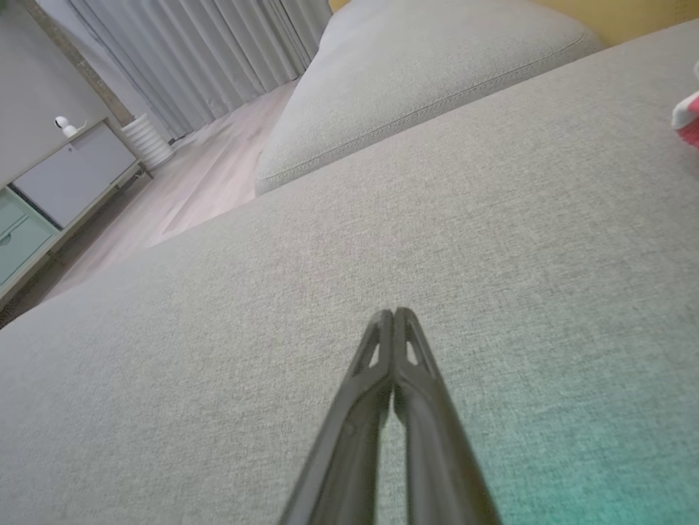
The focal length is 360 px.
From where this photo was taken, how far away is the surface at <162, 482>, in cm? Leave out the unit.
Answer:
15.8
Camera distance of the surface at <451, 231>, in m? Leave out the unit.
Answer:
0.185
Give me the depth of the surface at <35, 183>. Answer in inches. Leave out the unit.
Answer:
82.4
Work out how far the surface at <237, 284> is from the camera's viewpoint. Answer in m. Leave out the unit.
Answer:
0.246
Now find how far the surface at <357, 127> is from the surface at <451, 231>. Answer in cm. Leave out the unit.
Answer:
38.8
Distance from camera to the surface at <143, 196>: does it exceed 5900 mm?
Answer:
Nope
